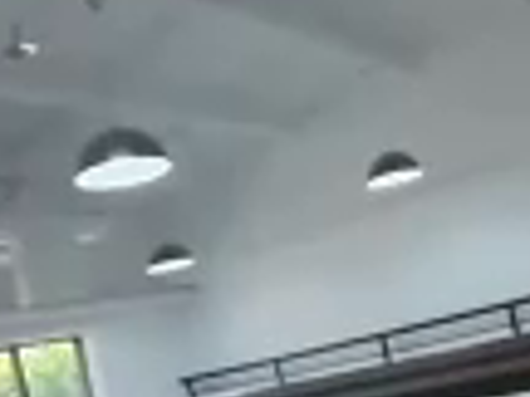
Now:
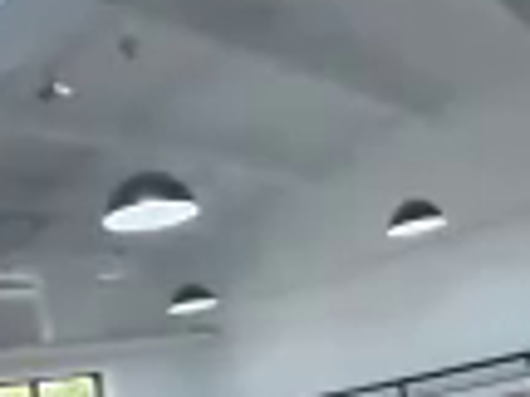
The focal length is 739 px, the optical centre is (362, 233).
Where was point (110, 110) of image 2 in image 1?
[79, 67]
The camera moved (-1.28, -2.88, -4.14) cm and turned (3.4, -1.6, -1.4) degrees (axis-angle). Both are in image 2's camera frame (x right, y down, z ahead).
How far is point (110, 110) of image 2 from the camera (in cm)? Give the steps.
Same point in image 1: (79, 67)
Lens distortion: too large to triangulate
Estimated depth: about 496.1 cm
